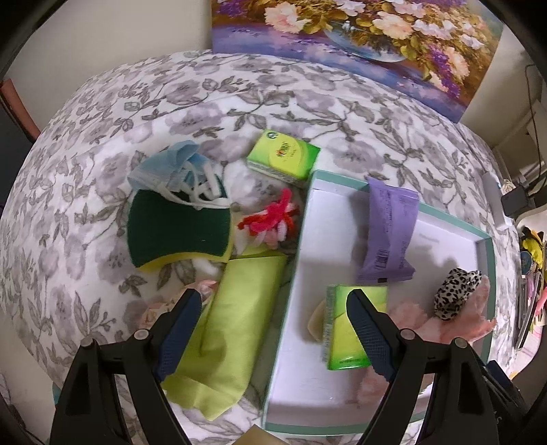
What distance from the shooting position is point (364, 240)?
0.196 metres

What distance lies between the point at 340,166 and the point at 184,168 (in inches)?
6.61

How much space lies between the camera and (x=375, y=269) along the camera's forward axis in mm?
168

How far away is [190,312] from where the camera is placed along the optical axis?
0.096m

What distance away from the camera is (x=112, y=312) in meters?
0.159

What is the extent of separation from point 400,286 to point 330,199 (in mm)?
118

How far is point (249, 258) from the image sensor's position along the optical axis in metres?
0.179

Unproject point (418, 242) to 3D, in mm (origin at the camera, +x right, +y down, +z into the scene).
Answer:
(169, 8, 199)

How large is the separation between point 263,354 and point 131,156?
279 mm

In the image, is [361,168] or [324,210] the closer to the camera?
[324,210]

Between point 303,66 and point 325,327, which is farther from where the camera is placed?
point 303,66

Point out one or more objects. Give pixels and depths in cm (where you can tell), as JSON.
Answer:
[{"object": "blue face mask", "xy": [170, 168], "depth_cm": 16.0}, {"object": "flower painting", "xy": [359, 37]}, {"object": "lime cloth", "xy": [232, 328], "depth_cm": 15.5}, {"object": "green-and-yellow sponge", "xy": [178, 229], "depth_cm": 16.0}, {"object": "leopard scrunchie", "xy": [456, 294]}, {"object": "purple tissue pack", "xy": [390, 233], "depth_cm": 16.3}]

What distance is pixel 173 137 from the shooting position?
23.0 centimetres

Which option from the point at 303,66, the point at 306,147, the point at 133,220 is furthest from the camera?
the point at 303,66

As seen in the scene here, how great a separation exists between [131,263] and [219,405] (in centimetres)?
16.0

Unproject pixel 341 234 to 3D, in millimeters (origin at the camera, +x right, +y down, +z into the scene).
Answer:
(67, 0, 196)

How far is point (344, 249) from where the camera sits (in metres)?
0.192

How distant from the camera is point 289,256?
0.622 ft
